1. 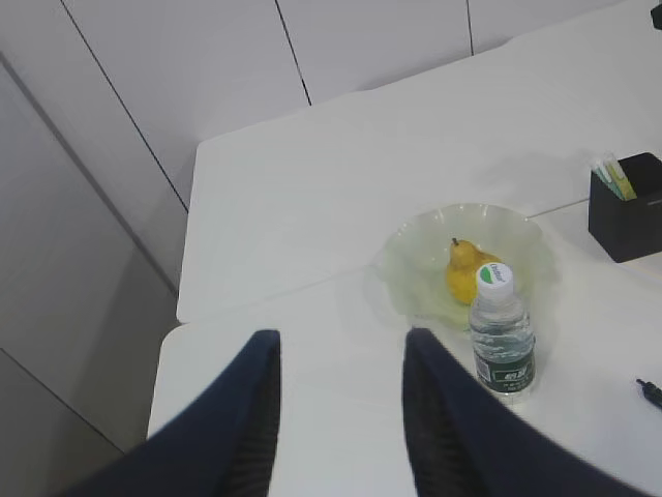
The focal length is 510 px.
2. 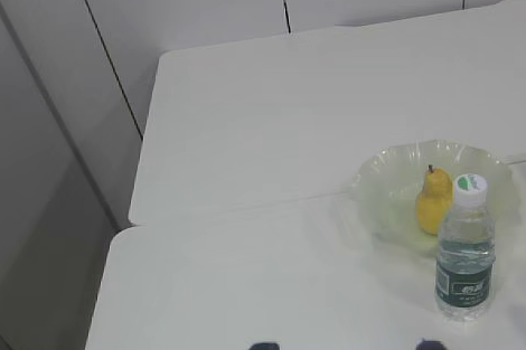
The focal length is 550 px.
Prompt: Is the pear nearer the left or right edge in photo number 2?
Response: right

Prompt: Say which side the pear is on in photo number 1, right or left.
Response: right

